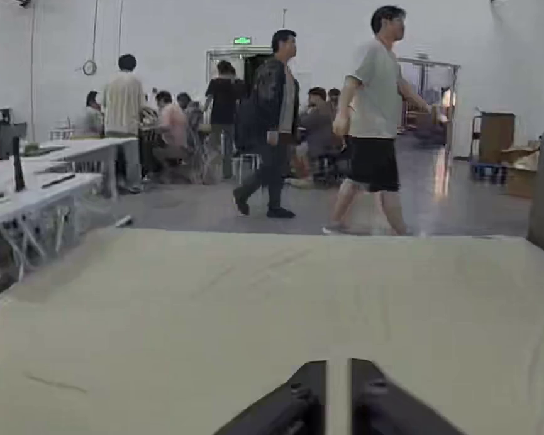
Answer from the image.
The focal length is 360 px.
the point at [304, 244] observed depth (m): 1.38
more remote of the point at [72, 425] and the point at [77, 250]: point at [77, 250]
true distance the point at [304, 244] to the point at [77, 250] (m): 0.91
